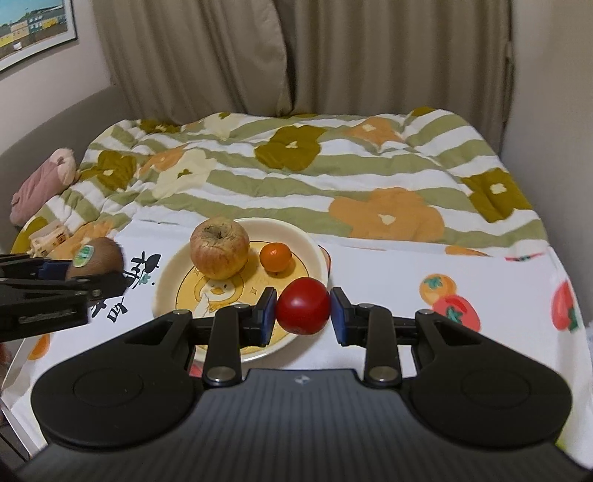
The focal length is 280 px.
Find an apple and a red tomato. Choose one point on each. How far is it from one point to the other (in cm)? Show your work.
Apple: at (219, 247), depth ≈ 28.2 cm
Red tomato: at (304, 310), depth ≈ 12.4 cm
Gap in the image plane ≈ 8.8 cm
Depth gap = 28.2 - 12.4 = 15.8 cm
Total distance = √(gap in the image plane² + depth gap²) = √(8.8² + 15.8²) = 18.1 cm
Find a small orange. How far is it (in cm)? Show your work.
Location: (275, 257)
Edge pixels: (259, 258), (292, 258)
Span in the image = 292 - 259 = 33 px
Real span ≈ 3.7 cm
Distance from the camera = focal length × real span / span in the image = 280 × 3.7 / 33 = 31.4 cm
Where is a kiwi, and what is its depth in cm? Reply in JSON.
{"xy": [98, 257], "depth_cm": 16.5}
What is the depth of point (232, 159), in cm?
93.1
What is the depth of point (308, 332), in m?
0.13
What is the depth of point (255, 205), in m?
0.76
